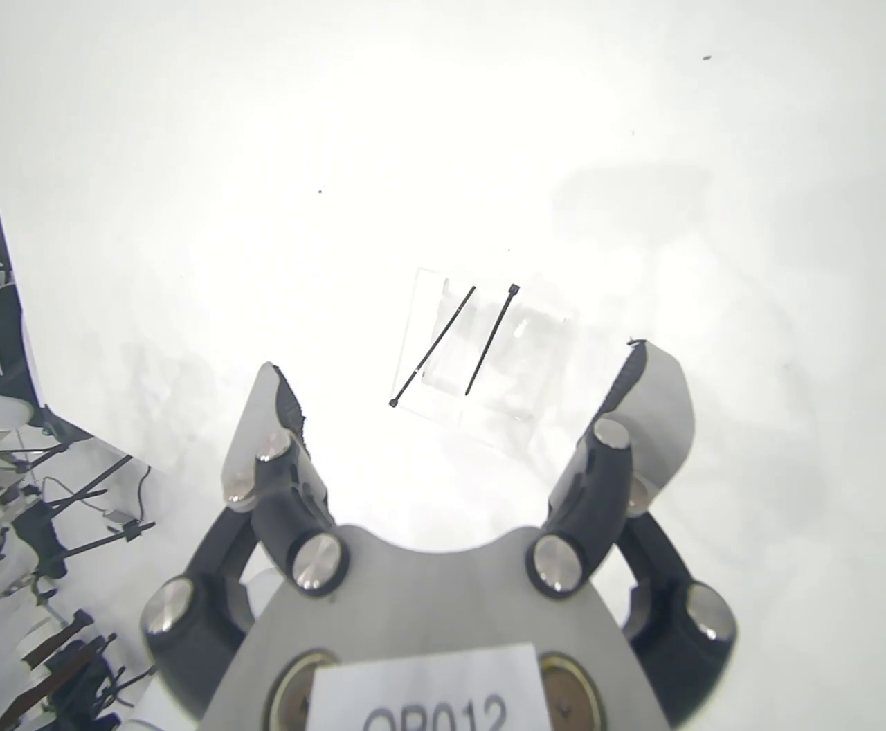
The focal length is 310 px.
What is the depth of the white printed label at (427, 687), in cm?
4.5
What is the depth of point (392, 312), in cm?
24.4
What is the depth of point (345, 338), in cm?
26.7
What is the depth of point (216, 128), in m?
0.26
